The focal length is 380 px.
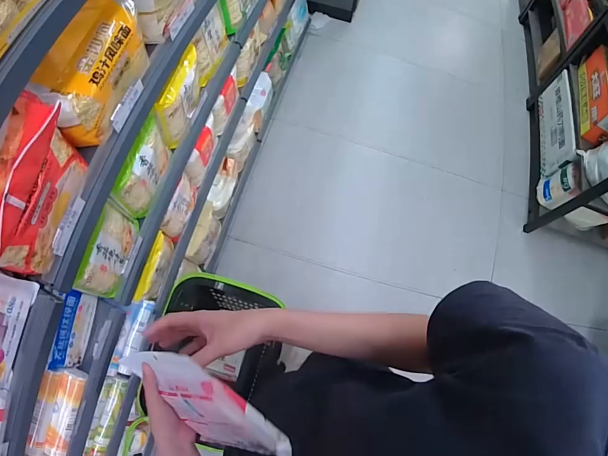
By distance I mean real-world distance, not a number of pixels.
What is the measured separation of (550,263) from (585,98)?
881 mm

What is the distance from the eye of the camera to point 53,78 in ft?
1.472

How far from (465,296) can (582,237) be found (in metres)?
1.843

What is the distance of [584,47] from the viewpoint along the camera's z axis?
1.344 metres

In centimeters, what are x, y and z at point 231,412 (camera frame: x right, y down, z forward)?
(-7.5, 20.1, 37.2)

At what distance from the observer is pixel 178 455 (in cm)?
44.9

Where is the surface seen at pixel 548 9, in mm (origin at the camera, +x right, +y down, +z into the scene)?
(1667, -1379, 1853)

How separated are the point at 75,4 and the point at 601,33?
1973 millimetres

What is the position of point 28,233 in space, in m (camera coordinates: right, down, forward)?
(-0.386, 0.023, 0.438)

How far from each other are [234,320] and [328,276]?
129.6 cm

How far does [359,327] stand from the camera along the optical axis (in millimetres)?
448

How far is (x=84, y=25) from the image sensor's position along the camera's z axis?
47.1cm

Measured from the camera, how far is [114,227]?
2.416 ft

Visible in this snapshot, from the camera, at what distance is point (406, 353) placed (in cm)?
46.0

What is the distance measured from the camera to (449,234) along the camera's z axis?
74.77 inches

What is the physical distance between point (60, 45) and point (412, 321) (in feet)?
2.085

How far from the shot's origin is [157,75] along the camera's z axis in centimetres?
63.8
